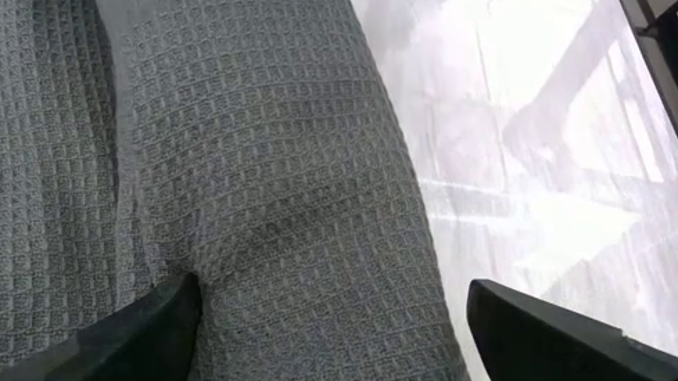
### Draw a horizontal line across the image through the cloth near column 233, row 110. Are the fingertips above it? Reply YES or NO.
NO.

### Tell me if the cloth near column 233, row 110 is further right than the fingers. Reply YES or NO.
NO.

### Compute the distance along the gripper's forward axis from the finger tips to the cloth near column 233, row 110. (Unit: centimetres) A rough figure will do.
2

